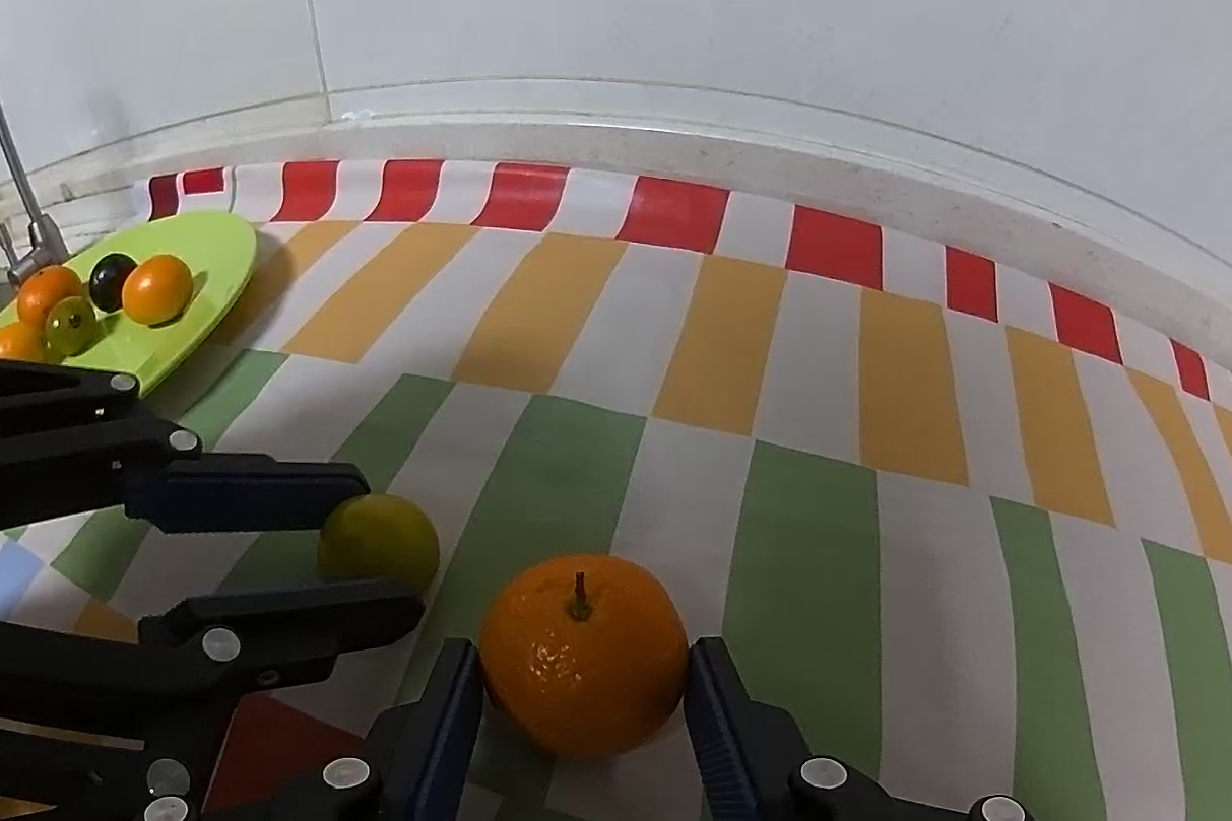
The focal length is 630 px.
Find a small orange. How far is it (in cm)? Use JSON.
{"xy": [582, 642], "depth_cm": 10.5}
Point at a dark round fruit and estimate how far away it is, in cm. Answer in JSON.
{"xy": [108, 276], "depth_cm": 23.5}
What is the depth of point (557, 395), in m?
0.196
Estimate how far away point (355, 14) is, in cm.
24.6
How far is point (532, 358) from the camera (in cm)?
20.8
